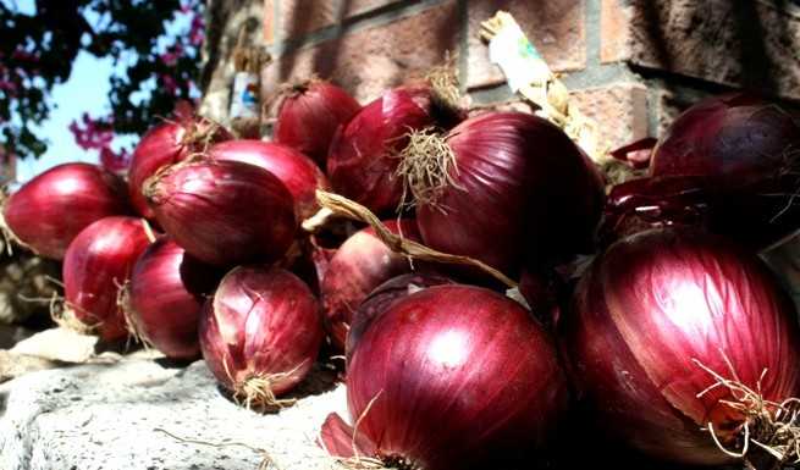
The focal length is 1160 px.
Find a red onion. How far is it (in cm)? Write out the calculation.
Location: (506, 191)
Opposite edges: (401, 171), (601, 205)
Size in the image = √((601 − 401)² + (205 − 171)²) = 203 px
Physical size ≈ 9.1 cm
Depth = focal length × physical size ÷ size in the image = 1160 × 9.1 ÷ 203 = 52.0 cm
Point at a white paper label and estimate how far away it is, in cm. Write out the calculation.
Location: (517, 57)
Opposite edges: (498, 32), (536, 82)
Size in the image = √((536 − 498)² + (82 − 32)²) = 63 px
Physical size ≈ 3.6 cm
Depth = focal length × physical size ÷ size in the image = 1160 × 3.6 ÷ 63 = 66.3 cm
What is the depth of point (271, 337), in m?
0.57
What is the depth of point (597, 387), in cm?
45.8
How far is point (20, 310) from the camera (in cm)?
86.0
